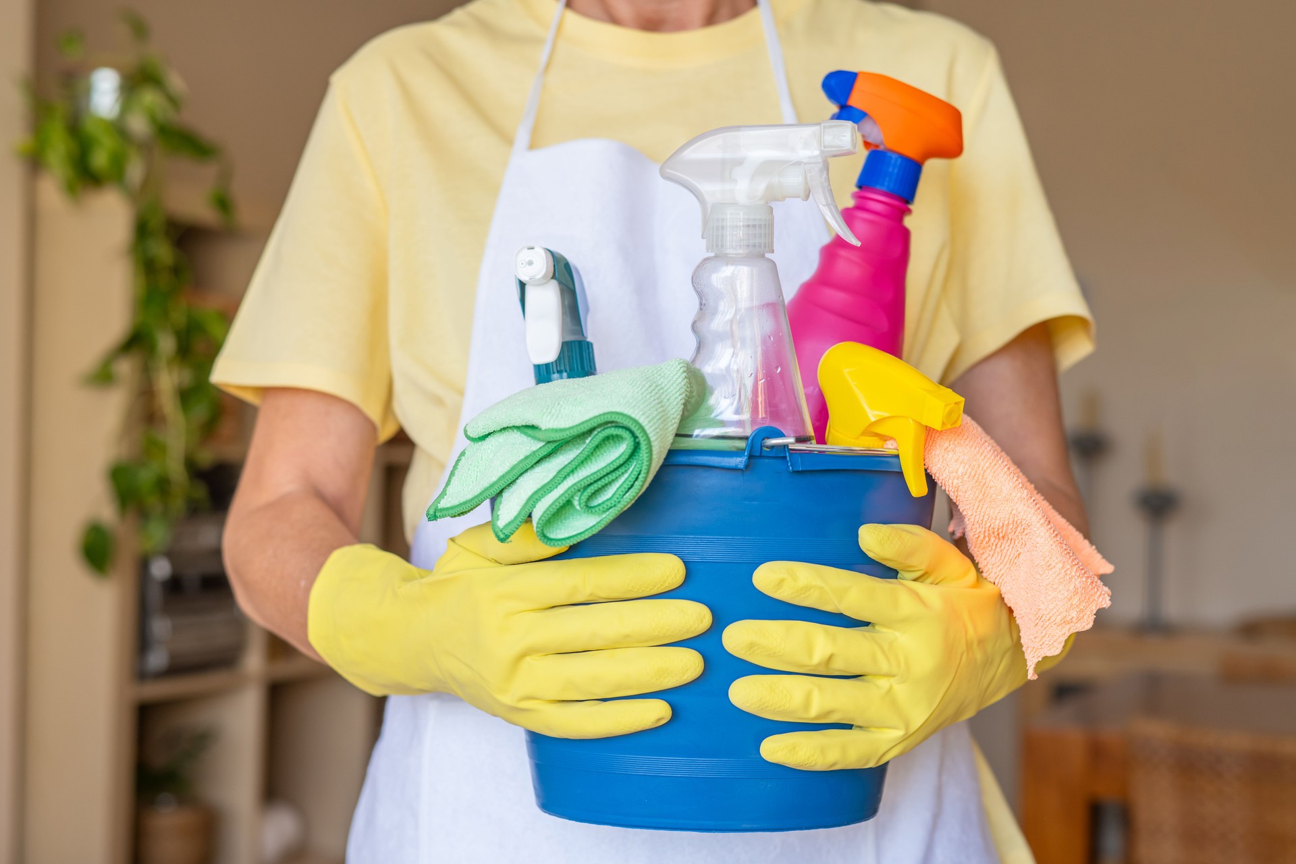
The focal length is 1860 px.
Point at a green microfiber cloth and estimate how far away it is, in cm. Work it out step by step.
Location: (570, 451)
Edge pixels: (428, 516), (705, 386)
Span in pixels = √((705 − 428)² + (516 − 386)²) = 306 px
Real span ≈ 16.7 cm
Distance = focal length × real span / span in pixels = 1860 × 16.7 / 306 = 101.5 cm
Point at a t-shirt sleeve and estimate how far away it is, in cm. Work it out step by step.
Location: (320, 284)
Edge pixels: (308, 387), (336, 84)
Span in pixels = √((336 − 308)² + (387 − 84)²) = 304 px
Real span ≈ 23.8 cm
Distance = focal length × real span / span in pixels = 1860 × 23.8 / 304 = 145.6 cm
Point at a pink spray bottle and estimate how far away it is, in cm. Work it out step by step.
Location: (876, 224)
Edge pixels: (817, 439), (907, 84)
Span in pixels = √((907 − 817)² + (439 − 84)²) = 366 px
Real span ≈ 24.2 cm
Distance = focal length × real span / span in pixels = 1860 × 24.2 / 366 = 123.0 cm
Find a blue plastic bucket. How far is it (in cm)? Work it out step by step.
Location: (718, 576)
Edge pixels: (664, 825), (800, 452)
Span in pixels = √((800 − 664)² + (825 − 452)²) = 397 px
Real span ≈ 22.8 cm
Distance = focal length × real span / span in pixels = 1860 × 22.8 / 397 = 106.8 cm
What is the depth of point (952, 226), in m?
1.486
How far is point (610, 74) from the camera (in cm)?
148.7
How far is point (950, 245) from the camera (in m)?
1.477
